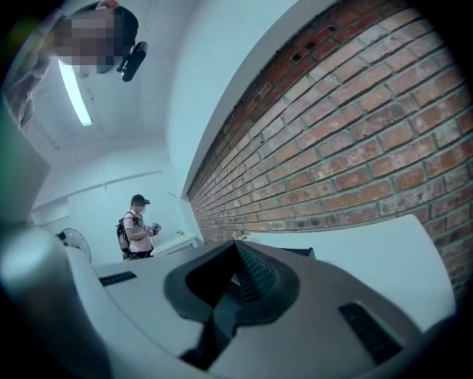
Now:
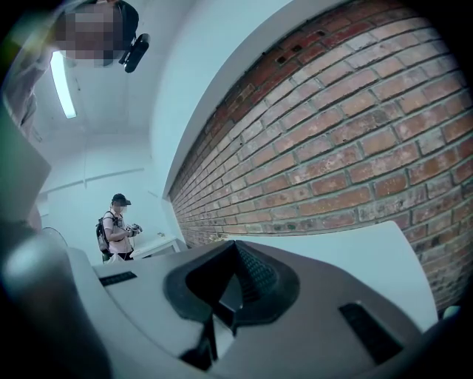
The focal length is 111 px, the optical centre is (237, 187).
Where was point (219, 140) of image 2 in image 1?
[238, 139]
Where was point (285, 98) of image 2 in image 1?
[304, 96]
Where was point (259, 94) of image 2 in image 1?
[277, 92]
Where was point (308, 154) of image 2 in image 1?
[331, 149]
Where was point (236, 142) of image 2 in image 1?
[256, 140]
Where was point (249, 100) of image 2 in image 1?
[268, 98]
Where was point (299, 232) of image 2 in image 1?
[323, 227]
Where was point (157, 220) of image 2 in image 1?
[175, 220]
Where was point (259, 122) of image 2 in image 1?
[280, 120]
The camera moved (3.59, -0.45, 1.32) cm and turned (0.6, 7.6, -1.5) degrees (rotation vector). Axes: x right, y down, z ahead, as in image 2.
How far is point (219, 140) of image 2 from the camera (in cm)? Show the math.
Match in image 1: (238, 139)
Lens distortion: small
With the camera's turn undone = (238, 139) rotated by (-0.6, -7.6, 1.5) degrees = (224, 140)
Disparity in x = 224 - 219 = 5 px, too small to triangulate
Estimated depth ≈ 58.8 cm
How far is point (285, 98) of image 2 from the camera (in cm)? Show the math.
Match in image 1: (304, 96)
Lens distortion: too large to triangulate
Estimated depth ≈ 30.3 cm
